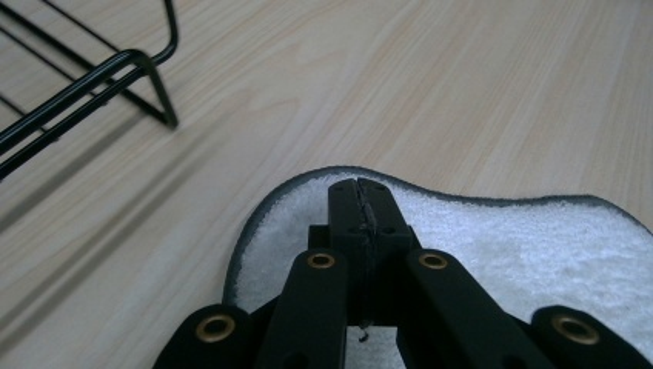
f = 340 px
Q1. Give me the range from the camera to pixel (165, 315).
A) 23.0 centimeters B) 11.3 centimeters
A1. B

Q2. Do you think pixel (428, 229) or pixel (334, 295) is closer to the camera?
A) pixel (334, 295) B) pixel (428, 229)
A2. A

Q3. Does pixel (553, 192) lie farther from the camera than pixel (87, 328)?
A) No B) Yes
A3. B

Q4. What's the camera's distance to pixel (279, 74)?
A) 2.3 centimeters B) 4.4 centimeters C) 16.4 centimeters D) 8.5 centimeters
A4. C

Q5. For the log: distance between pixel (553, 192) and pixel (279, 74)?
A) 21.9 centimeters B) 14.0 centimeters
A5. B

Q6. How far apart, point to point, are pixel (165, 315) and pixel (428, 229)?
A) 38.9 centimeters B) 9.6 centimeters C) 19.3 centimeters
A6. B

